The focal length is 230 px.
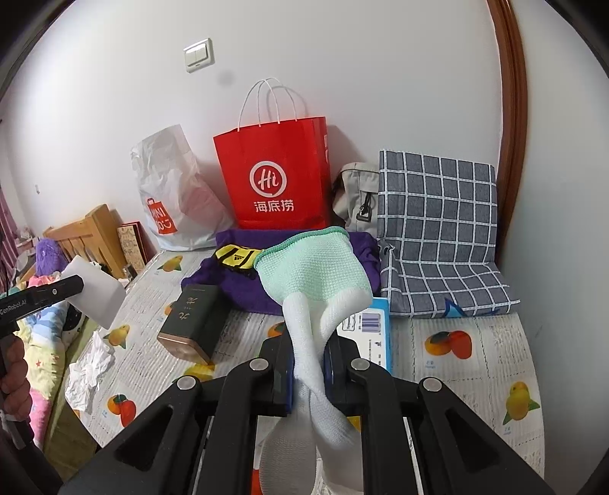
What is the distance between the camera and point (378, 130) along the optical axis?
0.484 meters

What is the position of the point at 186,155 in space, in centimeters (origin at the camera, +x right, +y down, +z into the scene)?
(-27.8, -23.3, 44.0)

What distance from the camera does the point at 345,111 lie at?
47.0 cm

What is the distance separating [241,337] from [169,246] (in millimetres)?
393

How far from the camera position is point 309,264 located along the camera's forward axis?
0.119m

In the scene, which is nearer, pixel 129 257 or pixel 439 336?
pixel 439 336

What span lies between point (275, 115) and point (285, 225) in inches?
11.15

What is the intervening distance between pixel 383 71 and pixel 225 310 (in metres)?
0.608

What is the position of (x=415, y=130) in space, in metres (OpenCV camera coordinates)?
(0.256, -0.310, 0.464)

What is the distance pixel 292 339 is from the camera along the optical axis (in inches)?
3.73

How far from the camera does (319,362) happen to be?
89 mm

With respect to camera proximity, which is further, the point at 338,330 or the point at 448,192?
the point at 448,192

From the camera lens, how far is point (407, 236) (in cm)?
41.5

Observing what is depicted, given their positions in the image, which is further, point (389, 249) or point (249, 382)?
point (389, 249)

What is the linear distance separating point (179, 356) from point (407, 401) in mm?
374

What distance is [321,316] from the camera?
0.106 m

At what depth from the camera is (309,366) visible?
0.083 m

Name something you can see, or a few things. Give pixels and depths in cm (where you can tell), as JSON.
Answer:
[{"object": "dark green box", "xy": [194, 320], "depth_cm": 31.6}, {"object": "red paper bag", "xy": [277, 178], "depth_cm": 47.7}, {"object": "purple towel", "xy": [243, 286]}]
